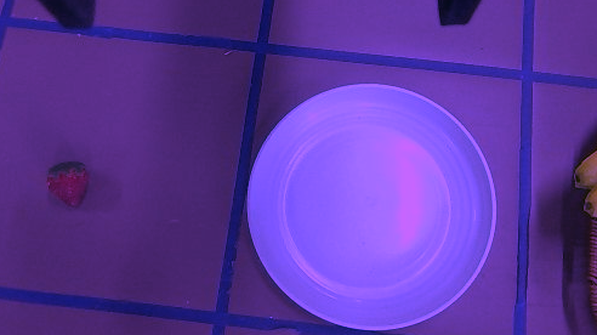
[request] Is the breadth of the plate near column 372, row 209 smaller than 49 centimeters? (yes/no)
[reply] Yes
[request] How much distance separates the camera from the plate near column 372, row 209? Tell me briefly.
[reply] The depth of the plate near column 372, row 209 is 46.4 centimeters.
